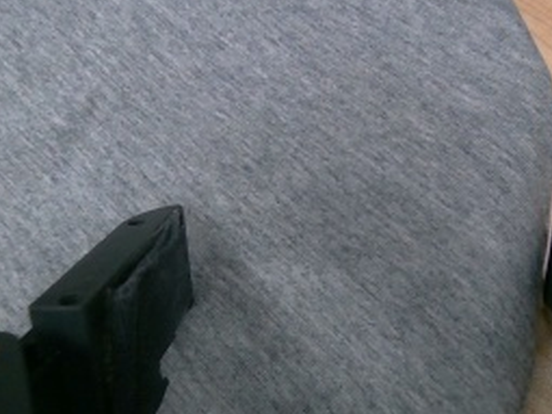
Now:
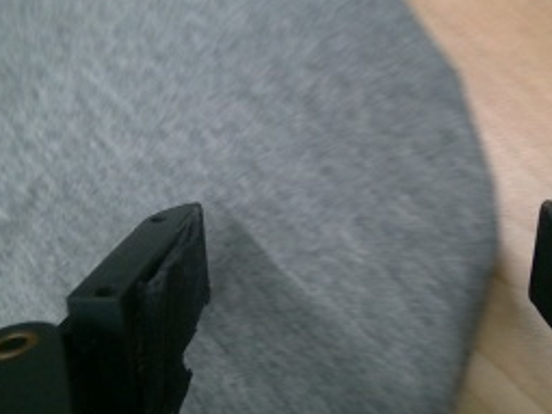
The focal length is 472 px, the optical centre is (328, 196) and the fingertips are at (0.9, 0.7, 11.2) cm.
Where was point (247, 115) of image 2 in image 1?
[305, 25]
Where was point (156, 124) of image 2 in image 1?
[214, 36]
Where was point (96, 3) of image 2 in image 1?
out of view
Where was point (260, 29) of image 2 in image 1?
out of view
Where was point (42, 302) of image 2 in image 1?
[100, 201]
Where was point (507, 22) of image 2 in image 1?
out of view
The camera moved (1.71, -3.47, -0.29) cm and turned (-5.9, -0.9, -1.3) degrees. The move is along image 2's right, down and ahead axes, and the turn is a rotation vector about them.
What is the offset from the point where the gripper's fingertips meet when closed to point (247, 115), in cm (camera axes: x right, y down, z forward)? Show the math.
Match in image 1: (305, 25)
Lens distortion: small
With the camera's turn undone = (305, 25) rotated by (5.9, 0.9, 1.3) degrees = (316, -33)
Disparity in y = -33 − 115 = -148 px
Pixels from centre = -33 − 196 = -229 px
Depth = (focal length × move down − pixels from centre × move ahead) ÷ disparity = (472 × (-3.47) − (-229) × (-0.29)) ÷ (-148) = (-1637.84 − 66.41) ÷ (-148) = -1704.25 ÷ (-148) = 11.5 cm
Right of the camera = (x − centre x) × depth ÷ focal length = (247 − 328) × 11.5 ÷ 472 = -2.0 cm
Down from the camera = (y − centre y) × depth ÷ focal length = (115 − 196) × 11.5 ÷ 472 = -2.0 cm
Offset = (right, down, depth) − fingertips = (-2.0, -2.0, 11.5) − (0.9, 0.7, 11.2) = (-2.9, -2.7, 0.3) cm
Would closing now pinch that exact spot? no
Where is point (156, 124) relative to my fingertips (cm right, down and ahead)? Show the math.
Match in image 1: (214, 36)
Lens distortion: small
With the camera's turn undone = (214, 36) rotated by (5.9, 0.9, 1.3) degrees = (222, -22)
Disparity in y = -22 − 124 = -146 px
Pixels from centre = -22 − 196 = -218 px
Depth = (focal length × move down − pixels from centre × move ahead) ÷ disparity = (472 × (-3.47) − (-218) × (-0.29)) ÷ (-146) = (-1637.84 − 63.22) ÷ (-146) = -1701.06 ÷ (-146) = 11.7 cm
Right of the camera = (x − centre x) × depth ÷ focal length = (156 − 328) × 11.7 ÷ 472 = -4.3 cm
Down from the camera = (y − centre y) × depth ÷ focal length = (124 − 196) × 11.7 ÷ 472 = -1.8 cm
Offset = (right, down, depth) − fingertips = (-4.3, -1.8, 11.7) − (0.9, 0.7, 11.2) = (-5.2, -2.5, 0.5) cm
Would closing now pinch that exact spot? no
